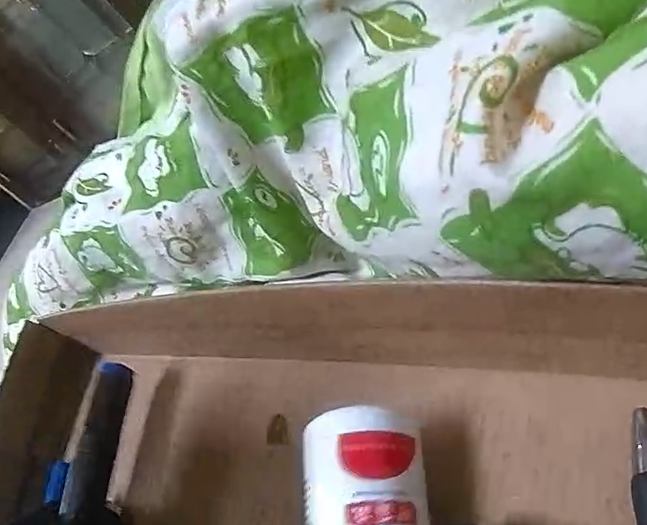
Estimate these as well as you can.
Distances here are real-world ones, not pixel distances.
Prompt: How far apart, point to point, are the point at (275,455) and the point at (66,294)? Roughly is fine. Reply in plain English.
Response: Around 0.16 m.

Prompt: Depth reading at the point at (642,208)? Roughly is fine. Reply in plain English.
Response: I'd say 0.07 m.

Prompt: For this photo, is the point at (606,325) or the point at (18,166) closer to the camera? Reply in plain English.
Response: The point at (606,325), I think.

Prompt: Which one's nearer, the point at (378,195) or the point at (66,294)? Reply in plain English.
Response: I'd say the point at (378,195).

Prompt: Is the point at (466,345) more in the foreground than the point at (275,455)? (Y/N)
Response: Y

